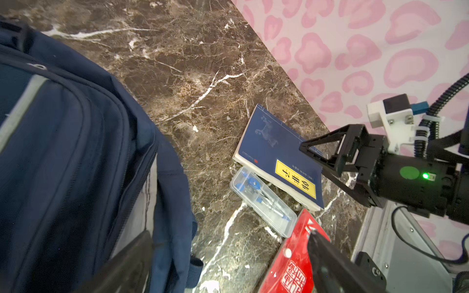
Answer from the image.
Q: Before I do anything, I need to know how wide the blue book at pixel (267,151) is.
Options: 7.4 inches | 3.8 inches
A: 7.4 inches
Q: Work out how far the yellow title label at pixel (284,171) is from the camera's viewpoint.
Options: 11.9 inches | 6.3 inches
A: 11.9 inches
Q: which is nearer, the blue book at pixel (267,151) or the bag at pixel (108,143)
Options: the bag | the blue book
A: the bag
